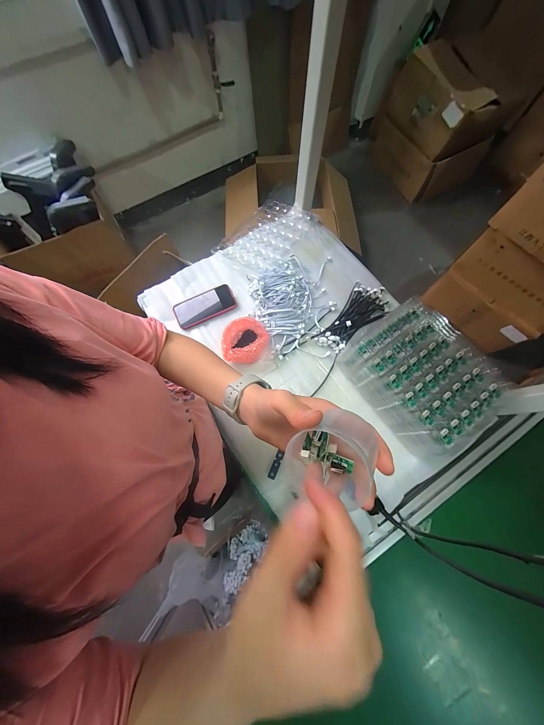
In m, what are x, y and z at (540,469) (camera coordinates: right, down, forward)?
(0.692, 0.275, 0.611)

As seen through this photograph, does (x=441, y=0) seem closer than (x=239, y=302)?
No

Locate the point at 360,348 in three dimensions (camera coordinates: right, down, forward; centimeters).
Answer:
(19.4, -3.1, 51.9)

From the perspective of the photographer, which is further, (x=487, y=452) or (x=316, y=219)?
(x=316, y=219)

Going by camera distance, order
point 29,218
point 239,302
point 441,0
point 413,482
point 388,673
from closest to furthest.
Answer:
point 413,482 < point 239,302 < point 388,673 < point 29,218 < point 441,0

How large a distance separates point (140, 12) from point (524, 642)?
267.6 cm

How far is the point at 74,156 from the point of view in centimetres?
125.3

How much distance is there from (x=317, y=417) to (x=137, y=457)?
0.185 metres

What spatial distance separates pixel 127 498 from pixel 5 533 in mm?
80

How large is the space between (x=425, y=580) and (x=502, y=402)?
3.469 feet

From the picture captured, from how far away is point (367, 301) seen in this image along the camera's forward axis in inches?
25.44

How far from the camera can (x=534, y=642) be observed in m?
0.758

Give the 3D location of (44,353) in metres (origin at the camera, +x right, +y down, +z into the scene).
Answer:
(-0.179, -0.007, 0.187)

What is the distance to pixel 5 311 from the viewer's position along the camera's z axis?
178 mm

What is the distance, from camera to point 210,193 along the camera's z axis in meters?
1.891

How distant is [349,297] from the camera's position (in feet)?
2.165

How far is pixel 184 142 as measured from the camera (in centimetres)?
163.1

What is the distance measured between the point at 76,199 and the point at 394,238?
6.052 feet

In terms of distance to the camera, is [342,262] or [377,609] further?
[377,609]

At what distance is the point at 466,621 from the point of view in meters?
0.881

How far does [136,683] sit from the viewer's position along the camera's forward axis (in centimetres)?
22.2

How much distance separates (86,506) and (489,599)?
1.425m

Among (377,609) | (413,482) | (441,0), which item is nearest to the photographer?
(413,482)
